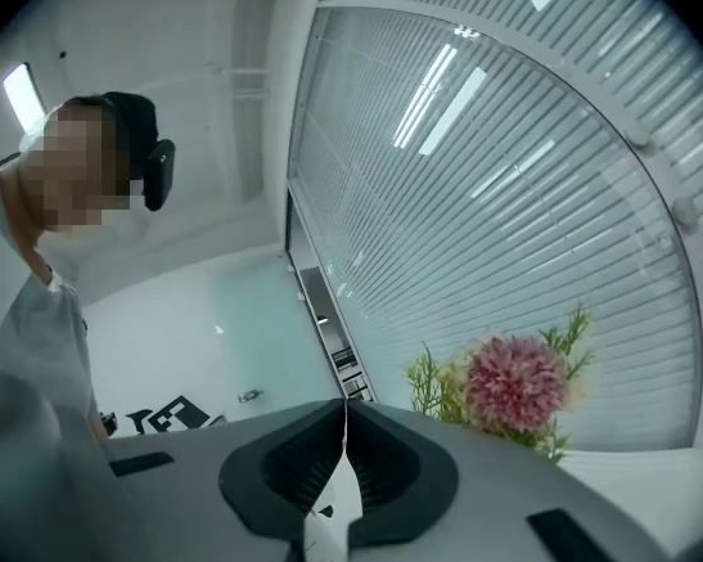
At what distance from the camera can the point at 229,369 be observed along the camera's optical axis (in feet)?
4.797

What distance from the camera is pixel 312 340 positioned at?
5.880ft

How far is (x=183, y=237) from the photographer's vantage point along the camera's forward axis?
1.897m

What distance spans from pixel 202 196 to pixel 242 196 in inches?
20.99

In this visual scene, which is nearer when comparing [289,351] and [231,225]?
[289,351]

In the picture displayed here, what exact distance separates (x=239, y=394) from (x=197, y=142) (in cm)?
256.4

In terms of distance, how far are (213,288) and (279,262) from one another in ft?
2.394

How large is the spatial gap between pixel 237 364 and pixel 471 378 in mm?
1907

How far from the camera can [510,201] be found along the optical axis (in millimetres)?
270

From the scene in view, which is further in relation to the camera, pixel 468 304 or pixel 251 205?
pixel 251 205

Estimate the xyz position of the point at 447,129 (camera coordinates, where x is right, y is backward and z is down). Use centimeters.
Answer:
(19.7, -32.7, -31.6)

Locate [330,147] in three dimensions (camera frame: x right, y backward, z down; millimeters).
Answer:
(-86, -751, -573)

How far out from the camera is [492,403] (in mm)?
90

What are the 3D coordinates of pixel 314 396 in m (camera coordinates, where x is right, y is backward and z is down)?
(-0.343, -1.579, 1.056)

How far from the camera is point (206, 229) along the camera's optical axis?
2021 millimetres

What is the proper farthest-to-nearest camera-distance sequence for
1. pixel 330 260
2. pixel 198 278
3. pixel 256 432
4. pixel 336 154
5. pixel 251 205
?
pixel 251 205
pixel 198 278
pixel 330 260
pixel 336 154
pixel 256 432

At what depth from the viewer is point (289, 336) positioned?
1.743 metres

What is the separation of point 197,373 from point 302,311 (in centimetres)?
116.9

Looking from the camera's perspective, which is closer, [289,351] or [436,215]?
[436,215]

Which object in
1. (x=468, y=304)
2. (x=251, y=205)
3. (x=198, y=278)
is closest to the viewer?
(x=468, y=304)

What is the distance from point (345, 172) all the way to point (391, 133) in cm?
28.0

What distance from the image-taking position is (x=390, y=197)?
1.759ft

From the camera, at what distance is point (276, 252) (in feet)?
6.787
